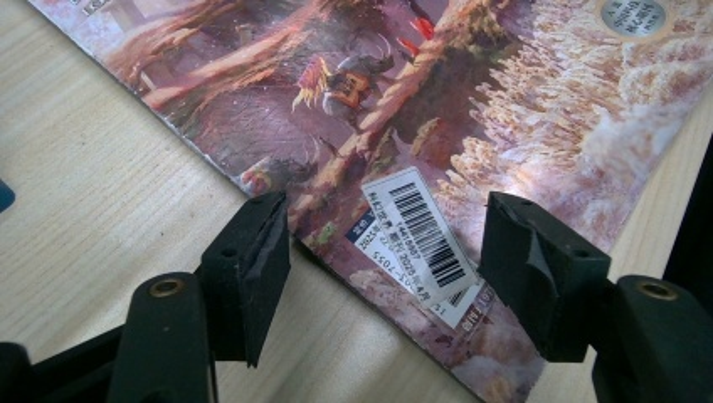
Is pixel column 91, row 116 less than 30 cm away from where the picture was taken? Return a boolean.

true

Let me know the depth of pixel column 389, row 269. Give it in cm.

~11.0 cm

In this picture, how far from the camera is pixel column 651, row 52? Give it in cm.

~15.5 cm

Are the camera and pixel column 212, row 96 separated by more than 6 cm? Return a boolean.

true

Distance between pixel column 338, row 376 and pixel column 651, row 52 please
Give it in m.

~0.181 m

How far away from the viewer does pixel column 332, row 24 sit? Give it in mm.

~136 mm

